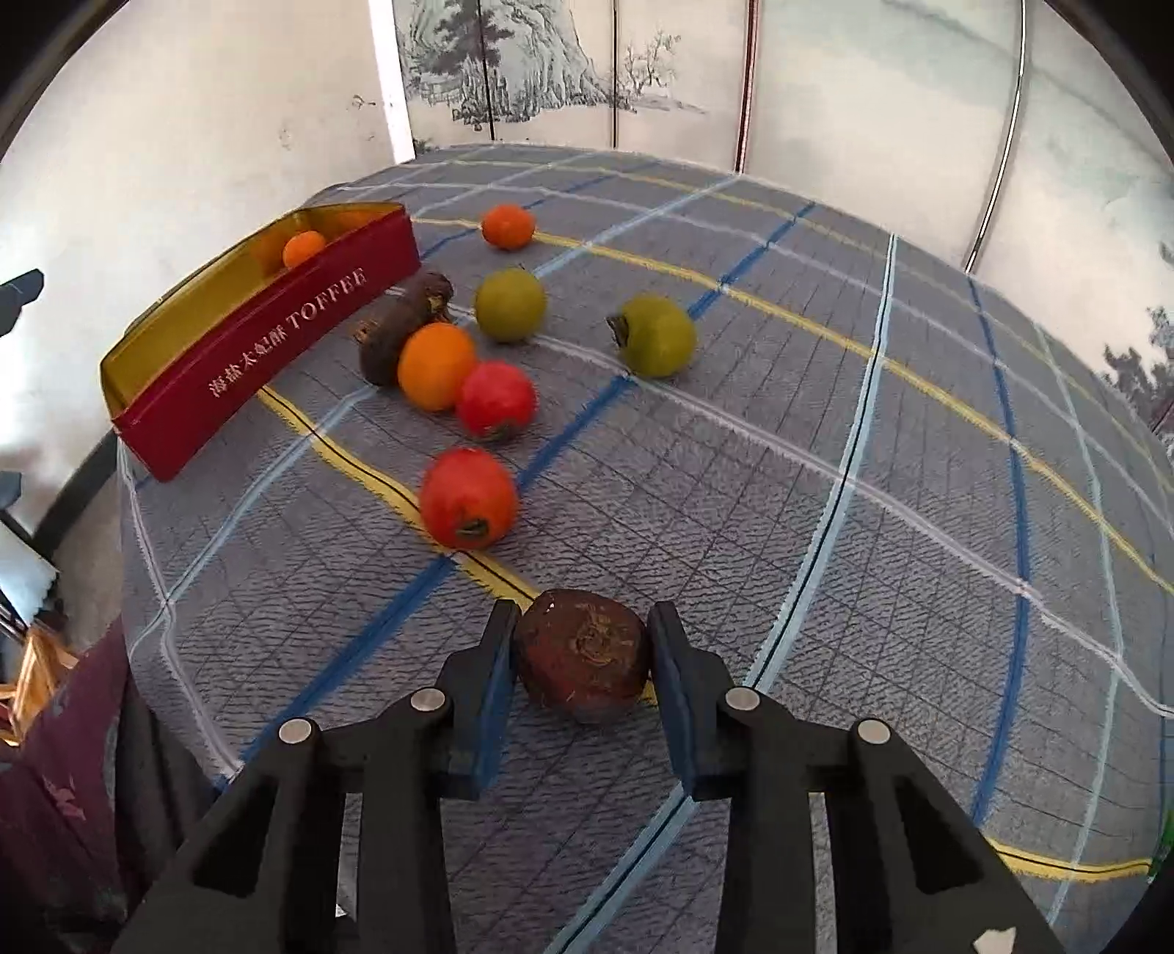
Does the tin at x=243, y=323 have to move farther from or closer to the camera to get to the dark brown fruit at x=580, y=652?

closer

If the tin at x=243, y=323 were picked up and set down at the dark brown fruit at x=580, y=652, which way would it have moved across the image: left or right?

right

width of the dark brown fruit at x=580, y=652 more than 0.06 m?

no

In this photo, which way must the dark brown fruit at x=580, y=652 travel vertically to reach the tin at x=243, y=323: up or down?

up

